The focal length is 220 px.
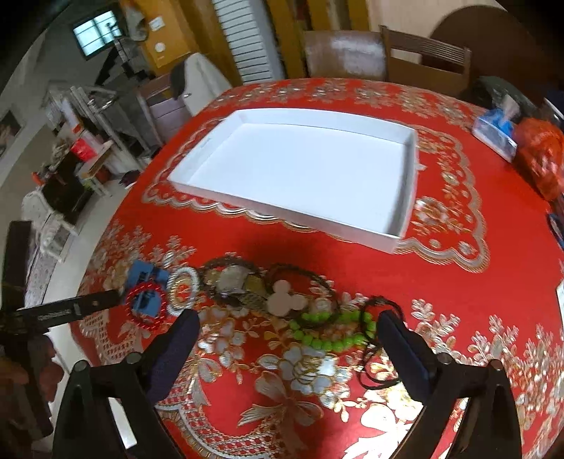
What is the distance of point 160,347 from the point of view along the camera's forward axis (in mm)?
76

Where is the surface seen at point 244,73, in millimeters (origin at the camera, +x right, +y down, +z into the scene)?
(-221, -972, 890)

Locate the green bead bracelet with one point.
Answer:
(330, 334)

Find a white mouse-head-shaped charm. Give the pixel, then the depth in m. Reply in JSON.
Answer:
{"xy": [284, 301], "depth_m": 0.199}

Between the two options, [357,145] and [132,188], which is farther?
[132,188]

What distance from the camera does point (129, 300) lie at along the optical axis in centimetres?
20.7

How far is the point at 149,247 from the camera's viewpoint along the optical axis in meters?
0.29

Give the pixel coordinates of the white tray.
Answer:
(405, 198)

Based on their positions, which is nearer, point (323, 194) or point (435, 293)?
point (435, 293)

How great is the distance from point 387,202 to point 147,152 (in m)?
2.46

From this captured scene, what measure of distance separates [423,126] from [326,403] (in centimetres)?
45.3

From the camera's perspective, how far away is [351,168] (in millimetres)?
271

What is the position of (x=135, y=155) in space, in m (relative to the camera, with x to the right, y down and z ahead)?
(-1.610, -1.021, 1.780)

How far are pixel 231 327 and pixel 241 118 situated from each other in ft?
1.30

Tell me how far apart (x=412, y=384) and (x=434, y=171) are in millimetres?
298

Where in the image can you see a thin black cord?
(375,357)

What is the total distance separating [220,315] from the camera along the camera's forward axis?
0.21 metres

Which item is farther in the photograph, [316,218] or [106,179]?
[106,179]

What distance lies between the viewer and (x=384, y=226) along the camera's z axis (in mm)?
221

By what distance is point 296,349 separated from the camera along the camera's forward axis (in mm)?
184

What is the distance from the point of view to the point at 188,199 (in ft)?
1.03
